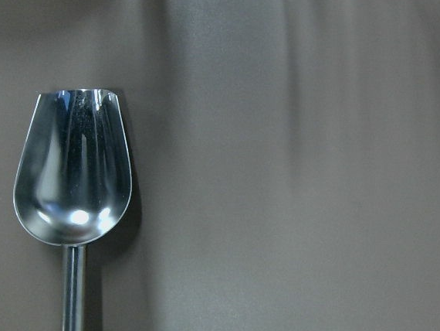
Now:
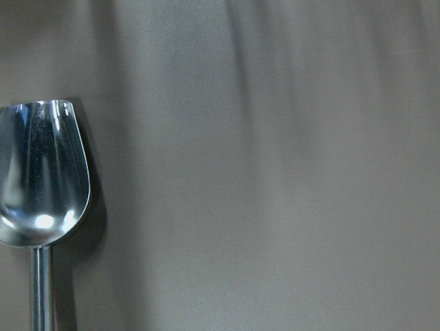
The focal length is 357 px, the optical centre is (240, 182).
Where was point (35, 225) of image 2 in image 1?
[70, 220]
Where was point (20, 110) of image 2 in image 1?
[62, 96]
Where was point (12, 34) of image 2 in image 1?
[56, 15]
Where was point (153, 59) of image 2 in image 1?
[202, 54]
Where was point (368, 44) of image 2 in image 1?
[426, 57]
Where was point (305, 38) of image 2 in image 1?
[362, 45]
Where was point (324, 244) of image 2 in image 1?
[363, 263]
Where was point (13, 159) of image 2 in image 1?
[52, 149]
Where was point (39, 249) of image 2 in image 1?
[74, 248]
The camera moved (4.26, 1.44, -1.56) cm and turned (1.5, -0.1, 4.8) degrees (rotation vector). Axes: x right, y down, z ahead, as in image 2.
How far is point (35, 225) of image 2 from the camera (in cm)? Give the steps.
Match in image 1: (70, 220)
Lens distortion: small
Without the rotation = (70, 220) rotated by (-1.5, 0.1, -4.8) degrees = (74, 244)
Disparity in x = 74 − 35 = 39 px
Pixels from centre = 74 − 240 = -166 px
Depth = (focal length × move right − pixels from centre × move ahead) ÷ disparity = (357 × 4.26 − (-166) × (-1.56)) ÷ 39 = (1520.82 − 258.96) ÷ 39 = 1261.86 ÷ 39 = 32.4 cm
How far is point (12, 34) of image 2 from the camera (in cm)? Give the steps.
Match in image 1: (56, 15)
Lens distortion: small
Without the rotation = (56, 15) rotated by (-1.5, 0.1, -4.8) degrees = (46, 42)
Disparity in x = 46 − 12 = 34 px
Pixels from centre = 46 − 240 = -194 px
Depth = (focal length × move right − pixels from centre × move ahead) ÷ disparity = (357 × 4.26 − (-194) × (-1.56)) ÷ 34 = (1520.82 − 302.64) ÷ 34 = 1218.18 ÷ 34 = 35.8 cm
